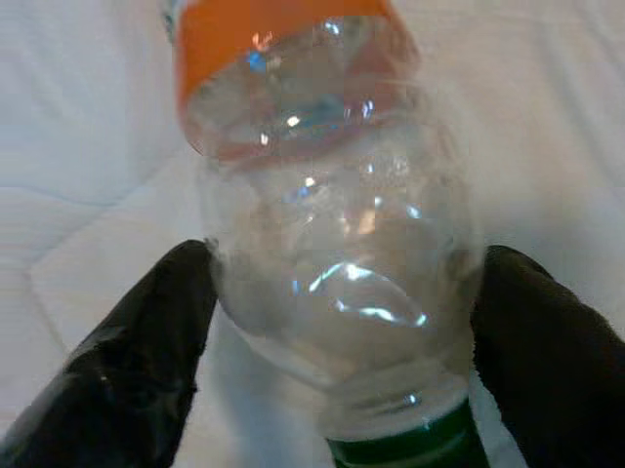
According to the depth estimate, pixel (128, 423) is 60 millimeters from the camera.
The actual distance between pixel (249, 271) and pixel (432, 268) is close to 40 millimeters.
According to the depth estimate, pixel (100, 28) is 132 millimeters from the camera.
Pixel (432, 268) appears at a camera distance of 82 millimeters.
